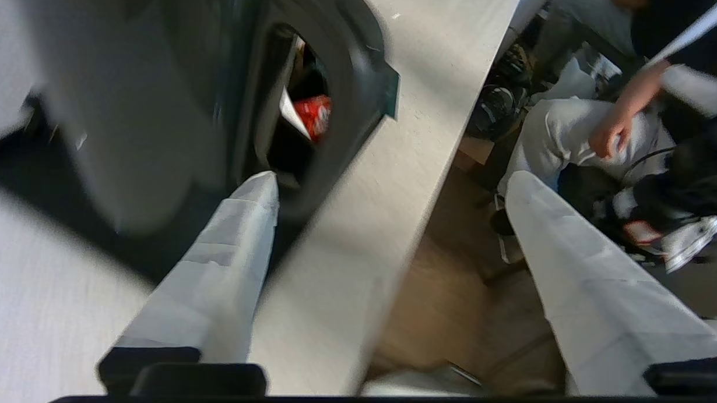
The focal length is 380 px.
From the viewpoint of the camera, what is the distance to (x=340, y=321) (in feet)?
1.141

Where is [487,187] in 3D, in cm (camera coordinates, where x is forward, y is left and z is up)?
(183.5, -62.6, 7.1)

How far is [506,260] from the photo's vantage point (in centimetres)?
167.2

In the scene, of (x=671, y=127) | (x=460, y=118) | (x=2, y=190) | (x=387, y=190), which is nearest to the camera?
(x=2, y=190)

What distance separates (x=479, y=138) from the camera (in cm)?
190.5

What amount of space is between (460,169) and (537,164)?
58.4 centimetres

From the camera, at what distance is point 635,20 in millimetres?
1539

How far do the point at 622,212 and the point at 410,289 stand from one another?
98.3 cm

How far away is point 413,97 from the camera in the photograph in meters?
0.582

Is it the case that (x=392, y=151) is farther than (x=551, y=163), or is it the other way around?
(x=551, y=163)

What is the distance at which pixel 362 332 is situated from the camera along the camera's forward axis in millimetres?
350

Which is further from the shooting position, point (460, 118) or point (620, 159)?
point (620, 159)

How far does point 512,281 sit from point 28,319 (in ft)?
5.555

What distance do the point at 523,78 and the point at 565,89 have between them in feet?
0.662

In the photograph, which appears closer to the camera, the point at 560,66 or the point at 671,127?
the point at 671,127

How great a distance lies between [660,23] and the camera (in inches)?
57.80

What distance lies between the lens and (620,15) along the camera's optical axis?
5.283ft

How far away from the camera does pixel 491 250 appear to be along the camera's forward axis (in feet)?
5.613

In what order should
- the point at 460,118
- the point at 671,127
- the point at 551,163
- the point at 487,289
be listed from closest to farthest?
1. the point at 460,118
2. the point at 671,127
3. the point at 551,163
4. the point at 487,289

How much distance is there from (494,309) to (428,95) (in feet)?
4.020

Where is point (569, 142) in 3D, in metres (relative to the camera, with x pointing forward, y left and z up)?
(1.203, -0.676, 0.190)

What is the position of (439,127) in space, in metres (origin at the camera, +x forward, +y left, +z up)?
(0.563, -0.121, 0.111)

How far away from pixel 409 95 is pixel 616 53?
1.611m
